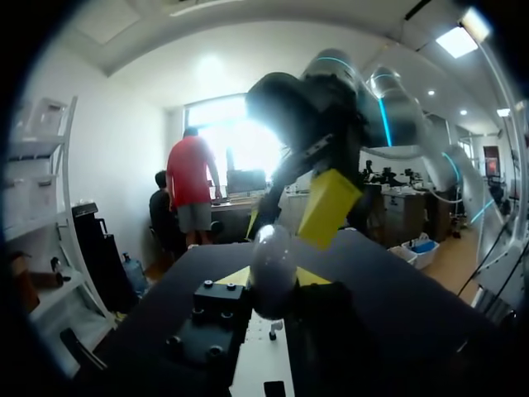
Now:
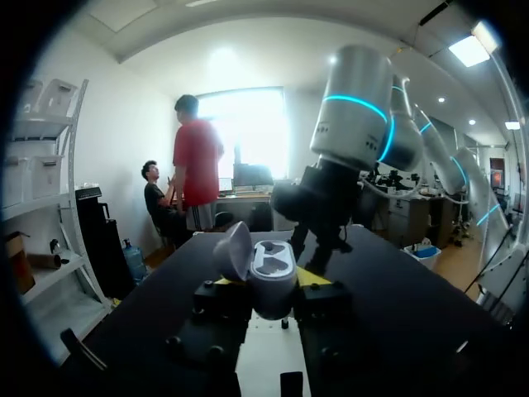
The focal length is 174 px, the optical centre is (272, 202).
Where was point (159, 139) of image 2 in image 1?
[151, 151]
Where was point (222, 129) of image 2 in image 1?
[214, 137]
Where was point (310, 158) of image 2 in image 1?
hidden
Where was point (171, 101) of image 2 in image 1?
[162, 112]
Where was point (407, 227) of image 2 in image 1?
[403, 222]
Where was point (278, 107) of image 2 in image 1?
hidden
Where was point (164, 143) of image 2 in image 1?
[157, 154]
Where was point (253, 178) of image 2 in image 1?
[247, 184]
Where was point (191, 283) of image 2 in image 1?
[187, 298]
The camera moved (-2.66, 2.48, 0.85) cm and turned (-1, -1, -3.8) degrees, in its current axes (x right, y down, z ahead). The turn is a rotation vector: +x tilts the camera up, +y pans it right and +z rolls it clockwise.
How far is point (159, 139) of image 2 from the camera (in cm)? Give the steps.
In image 1: (151, 151)
Lens distortion: too large to triangulate
Estimated depth ≈ 219.0 cm
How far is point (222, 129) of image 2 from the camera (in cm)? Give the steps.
In image 1: (214, 137)
Lens distortion: too large to triangulate
Estimated depth ≈ 270.3 cm
